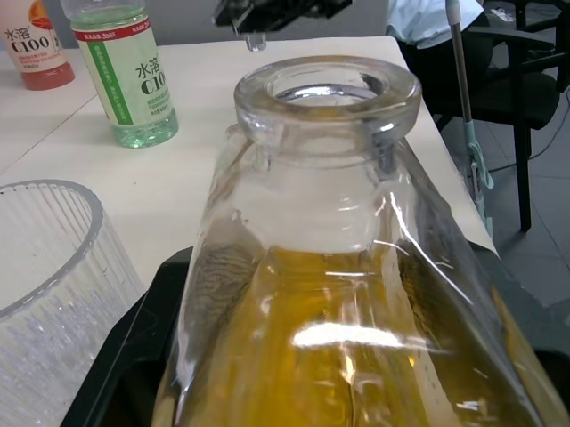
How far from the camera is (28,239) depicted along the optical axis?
13.0cm

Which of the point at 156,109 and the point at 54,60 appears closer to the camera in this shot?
the point at 156,109

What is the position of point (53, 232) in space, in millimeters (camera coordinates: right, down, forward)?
(-87, 8, 131)

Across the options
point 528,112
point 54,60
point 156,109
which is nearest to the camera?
point 156,109

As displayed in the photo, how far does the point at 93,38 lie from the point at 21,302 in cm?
25.2

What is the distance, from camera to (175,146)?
32.3 centimetres

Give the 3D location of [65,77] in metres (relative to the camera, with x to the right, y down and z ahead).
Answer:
(-0.295, -0.182, 0.466)

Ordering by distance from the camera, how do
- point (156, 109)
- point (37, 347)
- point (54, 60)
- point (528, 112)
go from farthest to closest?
point (528, 112) > point (54, 60) > point (156, 109) > point (37, 347)

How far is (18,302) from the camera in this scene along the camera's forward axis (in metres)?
0.09

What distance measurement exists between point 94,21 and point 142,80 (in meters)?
0.05

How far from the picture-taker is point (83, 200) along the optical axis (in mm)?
119

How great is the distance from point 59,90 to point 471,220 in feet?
1.67

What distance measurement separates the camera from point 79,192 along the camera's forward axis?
0.12 metres

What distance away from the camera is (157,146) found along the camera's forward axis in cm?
32.5

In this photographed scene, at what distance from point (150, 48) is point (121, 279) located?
0.809 feet

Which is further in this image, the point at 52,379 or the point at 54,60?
the point at 54,60

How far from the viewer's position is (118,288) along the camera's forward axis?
11.7 centimetres

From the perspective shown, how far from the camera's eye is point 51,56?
1.461ft

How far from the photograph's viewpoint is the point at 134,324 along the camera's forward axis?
5.8 centimetres

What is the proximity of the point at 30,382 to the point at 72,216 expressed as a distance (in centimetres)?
5.5

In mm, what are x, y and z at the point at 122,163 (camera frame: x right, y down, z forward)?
(-142, -43, 306)

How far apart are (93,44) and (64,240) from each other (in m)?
0.21

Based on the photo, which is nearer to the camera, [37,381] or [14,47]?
[37,381]
